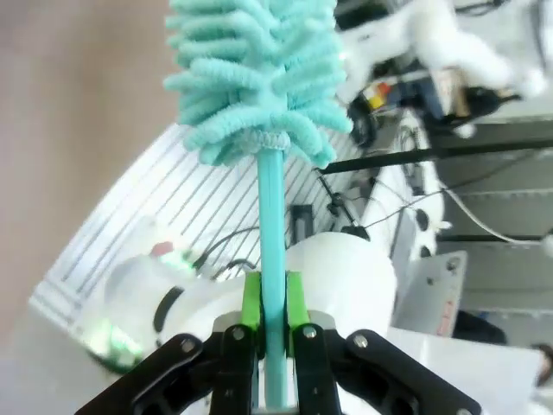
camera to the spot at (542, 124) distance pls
approximately 260.0 cm
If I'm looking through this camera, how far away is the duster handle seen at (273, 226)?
approximately 11.8 cm
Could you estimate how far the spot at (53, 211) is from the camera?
approximately 27.1 cm
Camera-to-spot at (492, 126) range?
approximately 304.3 cm
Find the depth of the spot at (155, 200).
approximately 50.9 cm
